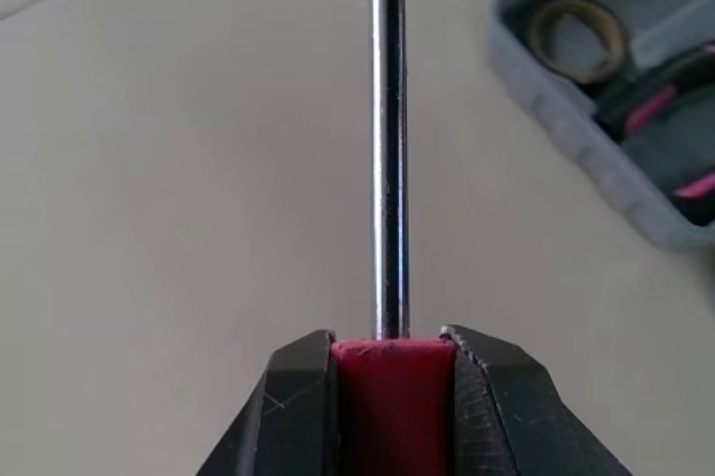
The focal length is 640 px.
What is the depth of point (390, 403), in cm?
8.4
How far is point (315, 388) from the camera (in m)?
0.08
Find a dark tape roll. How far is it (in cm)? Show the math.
Location: (591, 13)
Opposite edges: (534, 16), (625, 61)
Apparent size = √((625 − 534)² + (61 − 16)²) = 102 px
Real size ≈ 3.9 cm
Distance from the camera = focal length × real size / apparent size = 640 × 3.9 / 102 = 24.5 cm
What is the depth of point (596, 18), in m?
0.25
